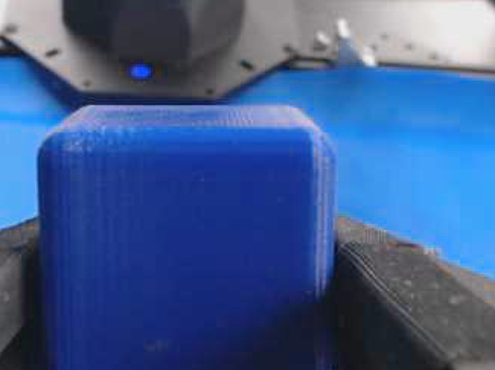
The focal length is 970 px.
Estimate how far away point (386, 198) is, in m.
0.58
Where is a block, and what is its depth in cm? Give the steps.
Position in the image: (183, 261)
Opposite edges: (38, 259), (334, 259)
Span in the image = 334 − 38 = 296 px
Actual span ≈ 4.2 cm
Depth = focal length × actual span / span in the image = 970 × 4.2 / 296 = 13.8 cm
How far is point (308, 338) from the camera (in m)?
0.14
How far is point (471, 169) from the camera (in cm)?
60.8
